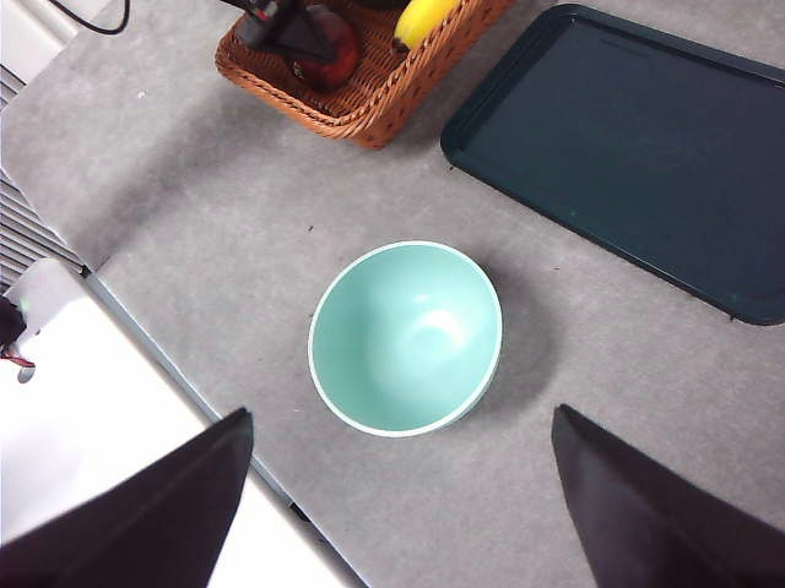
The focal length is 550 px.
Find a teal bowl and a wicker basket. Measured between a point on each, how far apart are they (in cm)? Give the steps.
Teal bowl: pixel (405, 339), depth ≈ 38.1 cm
Wicker basket: pixel (369, 109), depth ≈ 39.4 cm
Difference across the image ≈ 16.5 cm
Depth difference = 39.4 - 38.1 = 1.3 cm
Total distance = √(difference across the image² + depth difference²) = √(16.5² + 1.3²) = 16.6 cm
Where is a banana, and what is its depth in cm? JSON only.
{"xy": [407, 36], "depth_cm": 42.8}
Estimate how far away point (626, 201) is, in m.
0.365
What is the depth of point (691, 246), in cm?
33.9
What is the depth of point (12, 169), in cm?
61.7
